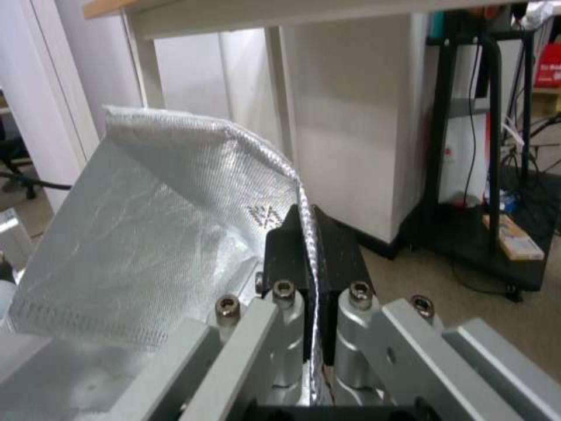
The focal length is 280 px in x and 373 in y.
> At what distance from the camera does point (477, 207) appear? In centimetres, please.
113.2 cm
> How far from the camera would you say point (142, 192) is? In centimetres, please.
18.8 cm
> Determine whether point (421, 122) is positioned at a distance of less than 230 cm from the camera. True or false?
true
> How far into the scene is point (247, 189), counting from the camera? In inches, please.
6.4 in
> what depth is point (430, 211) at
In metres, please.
1.055 m
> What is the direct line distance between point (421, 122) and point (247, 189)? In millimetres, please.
1048 mm
